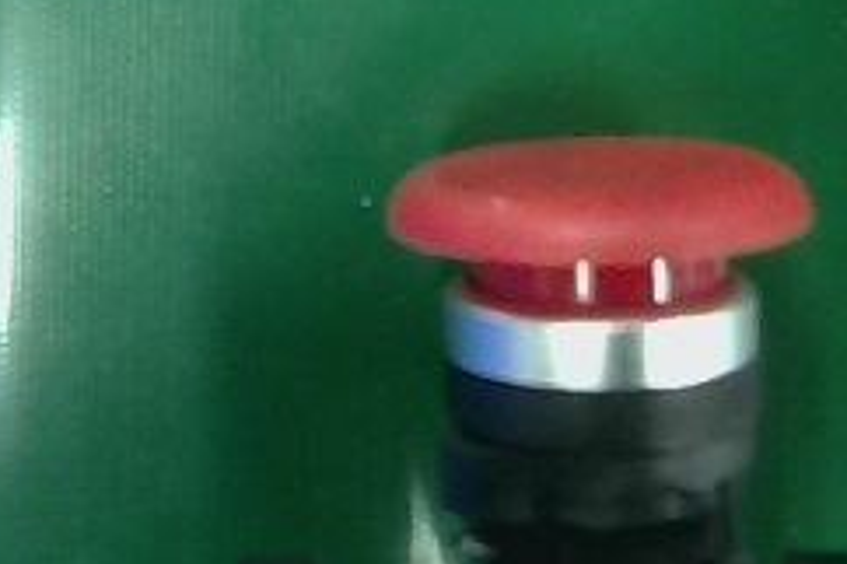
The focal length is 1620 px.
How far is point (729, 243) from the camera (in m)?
0.148
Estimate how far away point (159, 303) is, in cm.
16.9
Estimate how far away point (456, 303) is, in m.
0.155
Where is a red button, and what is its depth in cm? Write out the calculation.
Position in the image: (603, 208)
Edges: (390, 222), (810, 222)
Apparent size = 810 − 390 = 420 px
True size ≈ 4.0 cm
Distance = focal length × true size / apparent size = 1620 × 4.0 / 420 = 15.4 cm
